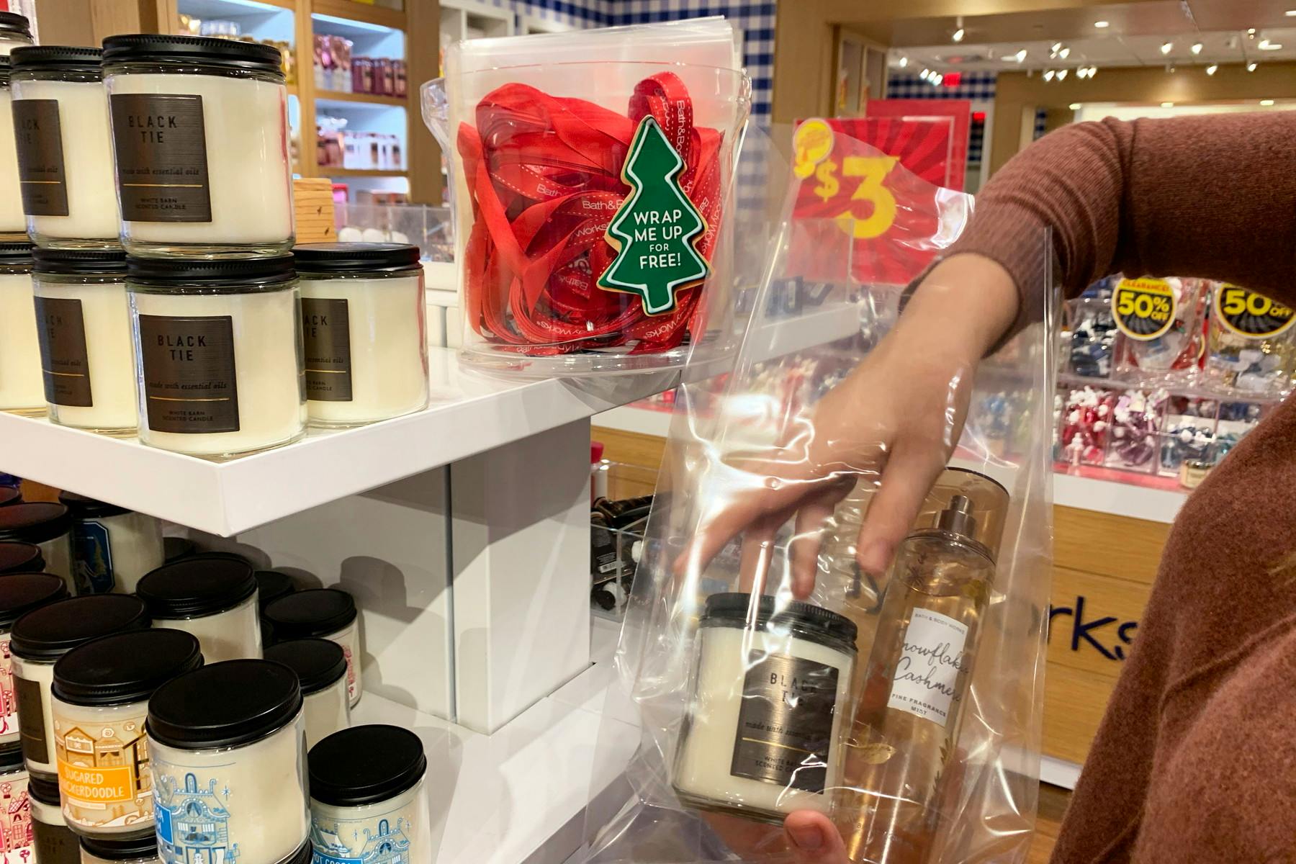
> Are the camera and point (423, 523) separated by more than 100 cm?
No
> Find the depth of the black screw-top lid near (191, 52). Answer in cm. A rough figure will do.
53 cm
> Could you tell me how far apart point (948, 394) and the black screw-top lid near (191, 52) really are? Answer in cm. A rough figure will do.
38 cm
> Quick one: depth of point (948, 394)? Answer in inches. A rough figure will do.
24 in
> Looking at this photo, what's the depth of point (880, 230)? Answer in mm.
784 mm
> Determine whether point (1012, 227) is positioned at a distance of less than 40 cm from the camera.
No
